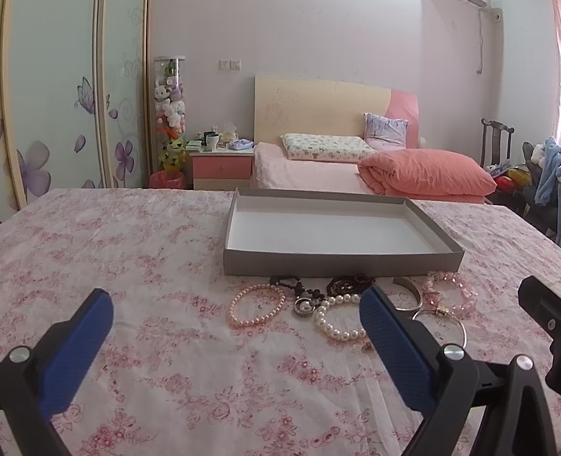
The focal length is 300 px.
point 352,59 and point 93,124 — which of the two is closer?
point 93,124

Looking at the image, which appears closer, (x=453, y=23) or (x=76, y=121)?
(x=76, y=121)

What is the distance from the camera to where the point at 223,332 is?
0.853 ft

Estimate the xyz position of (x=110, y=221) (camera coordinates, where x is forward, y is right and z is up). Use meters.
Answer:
(0.430, -0.277, 0.008)

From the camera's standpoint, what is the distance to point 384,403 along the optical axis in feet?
0.654

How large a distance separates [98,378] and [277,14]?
2.557 metres

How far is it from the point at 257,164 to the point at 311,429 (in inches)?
73.70

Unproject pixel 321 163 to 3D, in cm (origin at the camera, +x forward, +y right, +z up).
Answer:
(196.8, 28.4, 43.4)

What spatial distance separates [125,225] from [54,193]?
0.275 m

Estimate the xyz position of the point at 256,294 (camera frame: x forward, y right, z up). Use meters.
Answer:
(0.316, -0.025, -0.073)

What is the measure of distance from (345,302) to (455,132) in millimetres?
3080

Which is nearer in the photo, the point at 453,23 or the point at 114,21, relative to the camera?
the point at 114,21

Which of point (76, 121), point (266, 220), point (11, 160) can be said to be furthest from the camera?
point (76, 121)

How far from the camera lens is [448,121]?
8.339ft

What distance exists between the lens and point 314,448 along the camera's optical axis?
164 millimetres

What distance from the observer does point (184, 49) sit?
6.470 feet

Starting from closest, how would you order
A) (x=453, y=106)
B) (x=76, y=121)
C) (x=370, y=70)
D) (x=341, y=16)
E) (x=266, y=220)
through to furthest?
(x=266, y=220), (x=76, y=121), (x=341, y=16), (x=370, y=70), (x=453, y=106)

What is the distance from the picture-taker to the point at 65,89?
0.980 metres

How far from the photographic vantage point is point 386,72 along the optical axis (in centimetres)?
227.3

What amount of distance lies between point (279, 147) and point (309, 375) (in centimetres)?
215.5

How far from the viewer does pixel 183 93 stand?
2.137 metres

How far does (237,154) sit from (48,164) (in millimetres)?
1337

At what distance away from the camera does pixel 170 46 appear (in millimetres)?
1941
